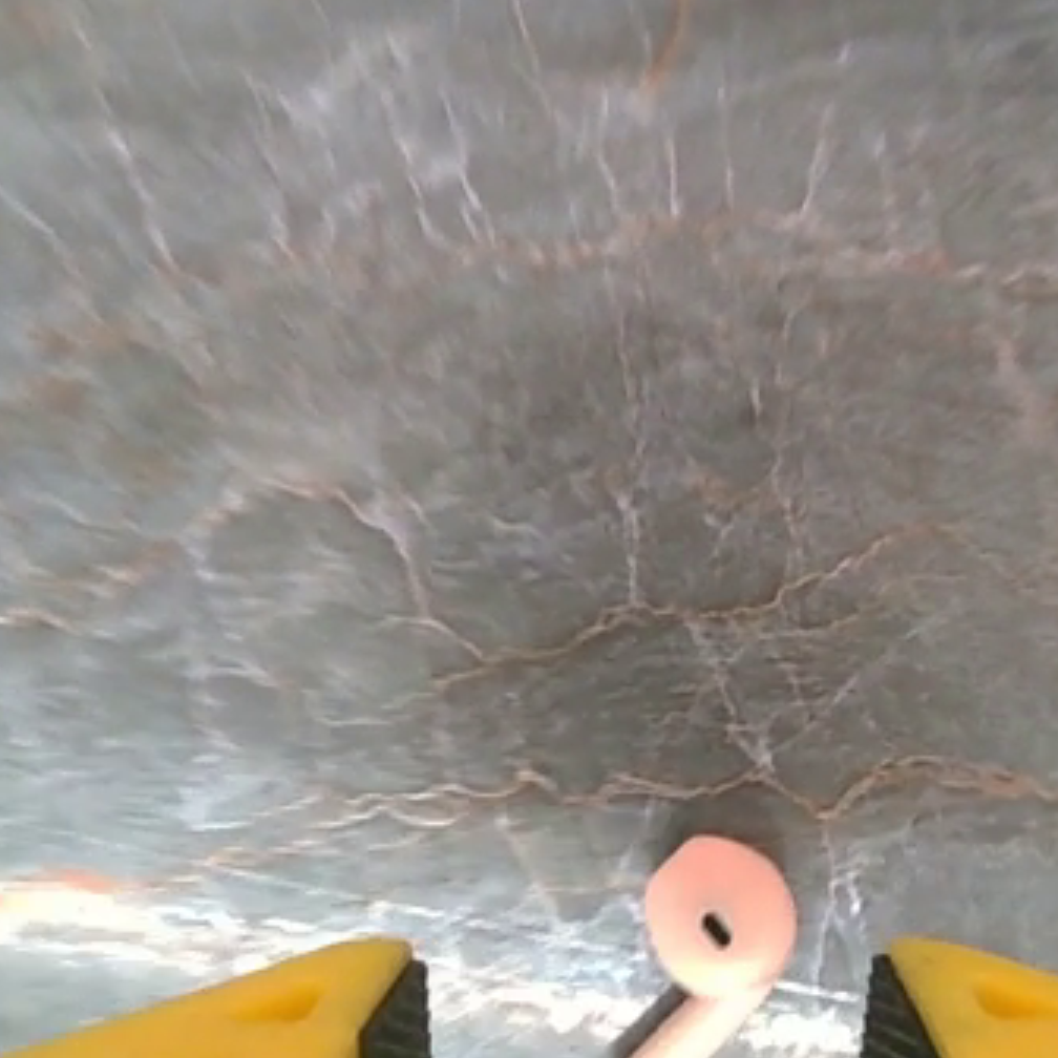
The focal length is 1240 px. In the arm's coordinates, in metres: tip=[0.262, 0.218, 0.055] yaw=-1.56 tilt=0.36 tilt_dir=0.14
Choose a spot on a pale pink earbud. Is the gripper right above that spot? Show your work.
Pale pink earbud: at (706, 946)
Spot straight below the gripper: (668, 813)
Error right in the picture ~ 0.004 m
Error up in the picture ~ -0.010 m
Picture right, in the arm's axes = (cos(yaw), sin(yaw)) = (cos(-1.56), sin(-1.56)) = (0.011, -1.000)
Picture up, in the arm's axes = (-sin(yaw), cos(yaw)) = (1.000, 0.011)
Move = error right * picture right + error up * picture up = 0.004 * (0.011, -1.000) + (-0.010) * (1.000, 0.011) = (-0.010, -0.004) m
New position = tip + move = (0.262, 0.218) + (-0.010, -0.004) = (0.252, 0.214) m
Length of the move = sqrt((-0.010)**2 + (-0.004)**2) = 0.011 m
Lined up (within 0.02 m)? 0.011 < 0.02, so yes
